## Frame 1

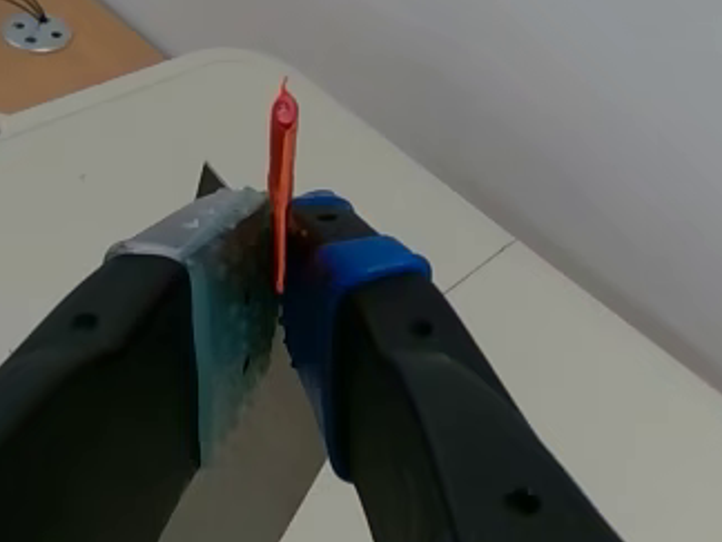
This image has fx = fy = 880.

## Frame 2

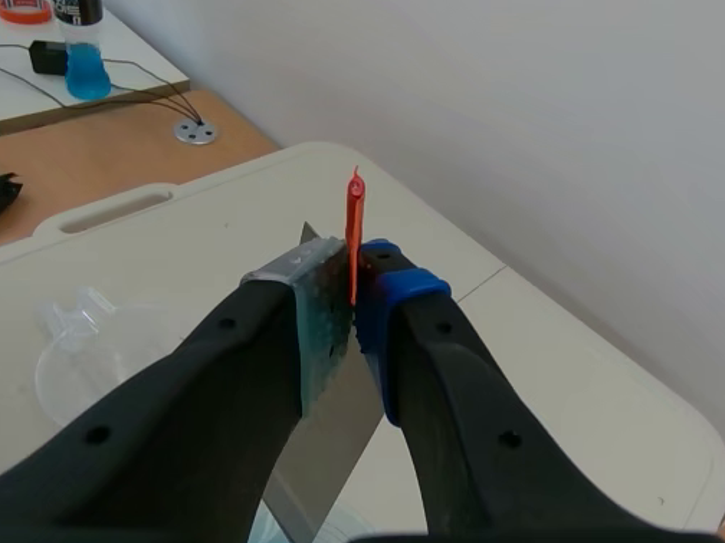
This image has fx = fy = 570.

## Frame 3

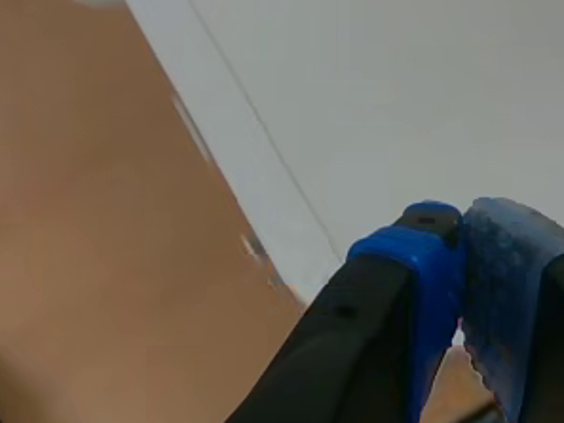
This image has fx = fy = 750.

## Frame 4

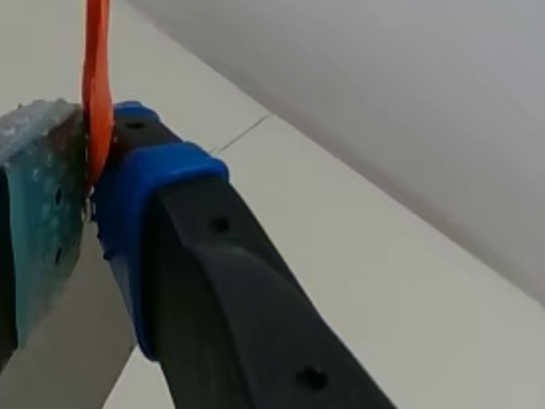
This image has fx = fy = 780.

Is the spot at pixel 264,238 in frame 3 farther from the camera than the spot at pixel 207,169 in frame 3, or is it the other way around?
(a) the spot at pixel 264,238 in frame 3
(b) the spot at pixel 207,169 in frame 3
(b) the spot at pixel 207,169 in frame 3
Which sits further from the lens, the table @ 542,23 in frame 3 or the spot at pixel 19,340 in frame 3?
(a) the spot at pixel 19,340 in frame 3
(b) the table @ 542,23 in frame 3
(a) the spot at pixel 19,340 in frame 3
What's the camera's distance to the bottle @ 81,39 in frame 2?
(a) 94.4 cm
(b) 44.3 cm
(a) 94.4 cm
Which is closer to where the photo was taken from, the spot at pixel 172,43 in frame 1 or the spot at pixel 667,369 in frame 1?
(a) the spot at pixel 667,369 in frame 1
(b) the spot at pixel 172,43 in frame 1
(a) the spot at pixel 667,369 in frame 1
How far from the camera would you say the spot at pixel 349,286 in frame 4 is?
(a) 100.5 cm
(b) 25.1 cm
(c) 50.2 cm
(c) 50.2 cm
